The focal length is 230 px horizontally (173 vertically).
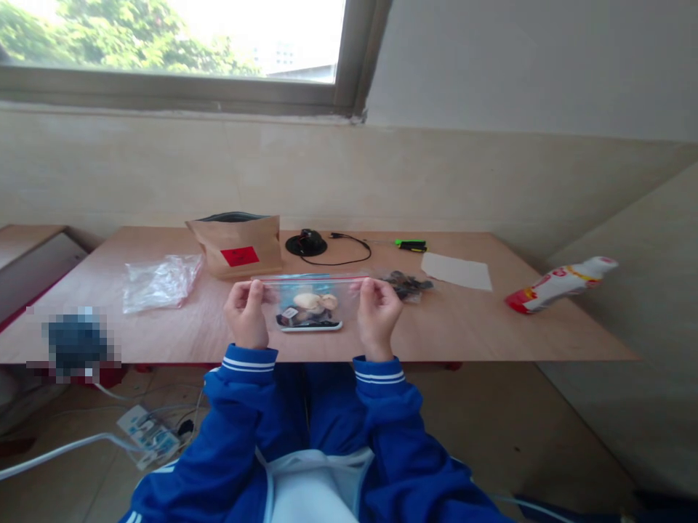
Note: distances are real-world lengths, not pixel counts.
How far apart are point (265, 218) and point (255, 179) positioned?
10.05 inches

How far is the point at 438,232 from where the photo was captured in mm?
854

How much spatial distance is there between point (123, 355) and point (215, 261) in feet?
0.909

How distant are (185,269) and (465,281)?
27.66 inches

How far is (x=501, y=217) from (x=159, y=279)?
3.341 feet

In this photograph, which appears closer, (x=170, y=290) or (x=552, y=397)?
(x=170, y=290)

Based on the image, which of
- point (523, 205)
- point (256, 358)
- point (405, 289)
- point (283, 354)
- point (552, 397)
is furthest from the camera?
point (552, 397)

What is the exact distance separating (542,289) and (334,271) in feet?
1.412

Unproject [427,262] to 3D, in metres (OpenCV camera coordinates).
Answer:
(0.213, 0.004, 0.704)

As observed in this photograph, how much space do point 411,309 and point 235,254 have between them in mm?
418

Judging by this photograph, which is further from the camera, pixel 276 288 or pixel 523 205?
pixel 523 205

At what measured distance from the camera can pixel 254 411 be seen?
24.7cm

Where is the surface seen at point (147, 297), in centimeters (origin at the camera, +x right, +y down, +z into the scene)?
(-43.6, 10.5, 43.4)

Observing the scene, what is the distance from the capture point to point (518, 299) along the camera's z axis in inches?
23.44

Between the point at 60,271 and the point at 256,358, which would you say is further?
the point at 60,271

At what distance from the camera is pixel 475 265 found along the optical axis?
728 mm

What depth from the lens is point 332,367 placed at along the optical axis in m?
0.423

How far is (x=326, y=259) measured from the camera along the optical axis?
0.646 meters

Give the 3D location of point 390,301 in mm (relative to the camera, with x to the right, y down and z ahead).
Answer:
(53, 72, 326)

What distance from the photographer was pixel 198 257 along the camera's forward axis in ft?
1.873

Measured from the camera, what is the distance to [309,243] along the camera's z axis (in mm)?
669

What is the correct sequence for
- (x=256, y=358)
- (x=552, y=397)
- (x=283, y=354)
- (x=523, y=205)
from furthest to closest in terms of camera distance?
(x=552, y=397)
(x=523, y=205)
(x=283, y=354)
(x=256, y=358)

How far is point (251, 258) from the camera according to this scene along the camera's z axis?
0.486 metres
